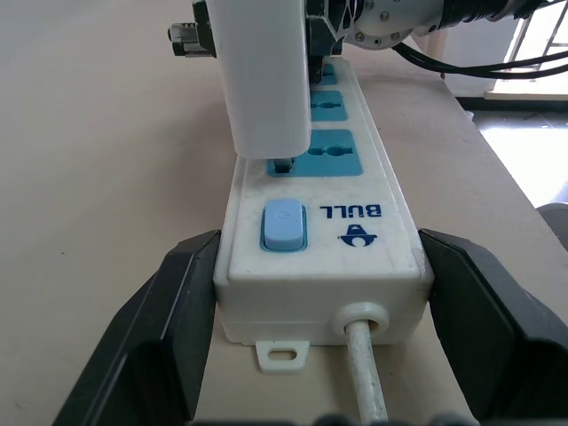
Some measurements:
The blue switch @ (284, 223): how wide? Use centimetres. 1.2cm or so.
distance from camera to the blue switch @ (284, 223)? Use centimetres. Close to 9.9cm.
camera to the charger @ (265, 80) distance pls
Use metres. Looks like 0.088m.
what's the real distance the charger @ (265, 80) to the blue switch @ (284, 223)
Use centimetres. Just about 3.8cm.
